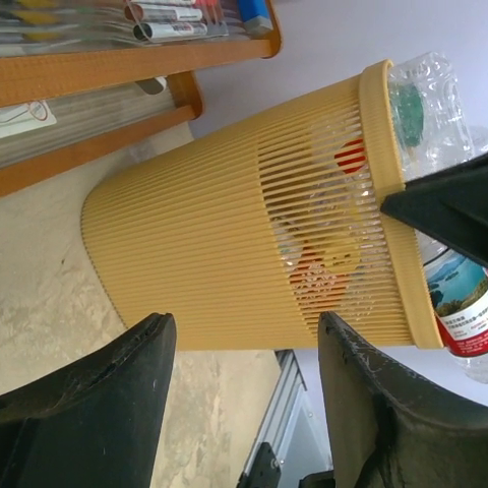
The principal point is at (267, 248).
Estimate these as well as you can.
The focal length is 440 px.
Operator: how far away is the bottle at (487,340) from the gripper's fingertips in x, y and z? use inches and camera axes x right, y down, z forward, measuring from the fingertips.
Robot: 6.9, 1.8, 7.2
